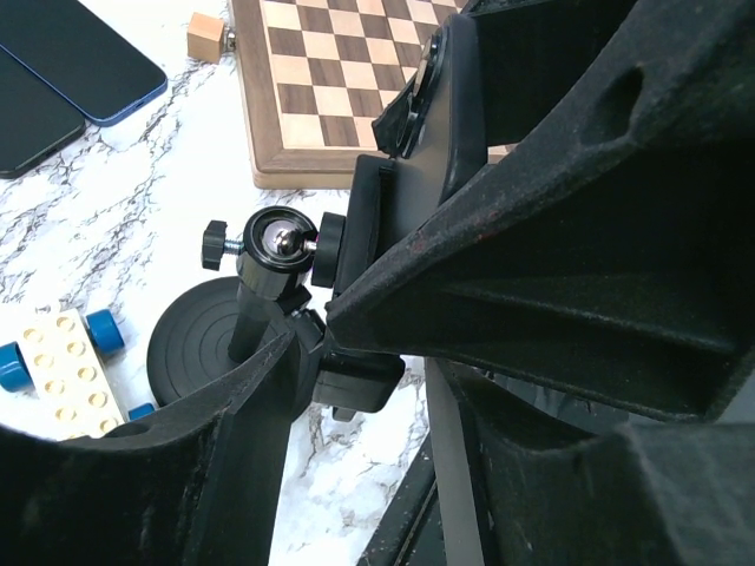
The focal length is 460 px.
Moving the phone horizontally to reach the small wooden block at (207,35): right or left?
Left
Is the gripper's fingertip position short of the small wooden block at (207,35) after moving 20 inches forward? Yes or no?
No
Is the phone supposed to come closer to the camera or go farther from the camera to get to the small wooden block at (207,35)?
Farther
